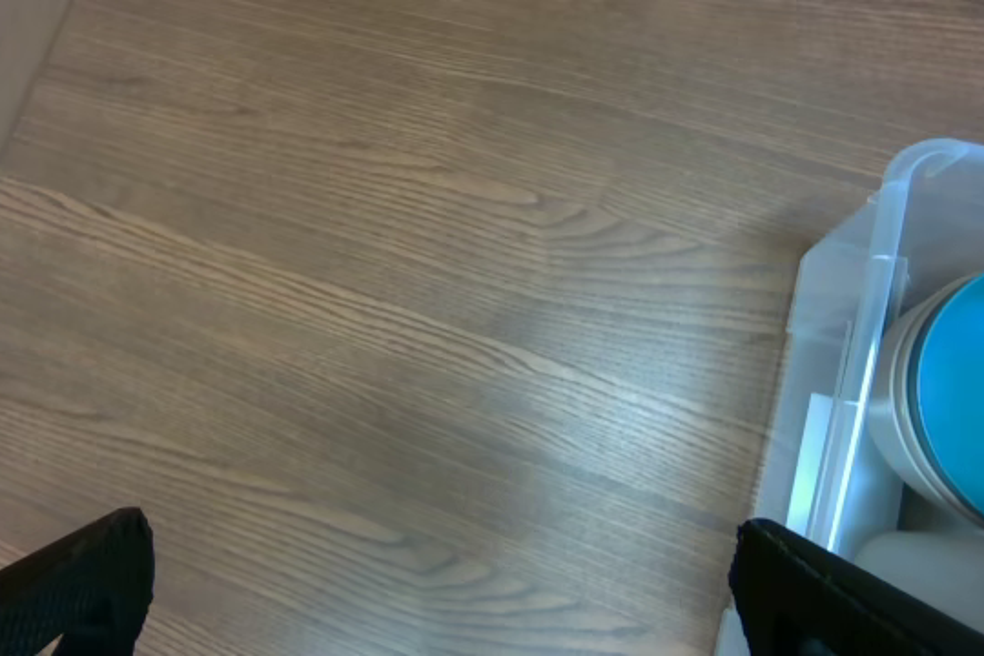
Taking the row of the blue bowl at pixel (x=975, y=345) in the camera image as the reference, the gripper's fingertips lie below it.
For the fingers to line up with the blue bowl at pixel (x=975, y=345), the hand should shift 31.0 cm right.
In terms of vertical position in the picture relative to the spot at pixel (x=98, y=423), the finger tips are further down.
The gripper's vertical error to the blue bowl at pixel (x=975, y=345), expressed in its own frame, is 8.8 cm down.
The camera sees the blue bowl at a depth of 34.5 cm.
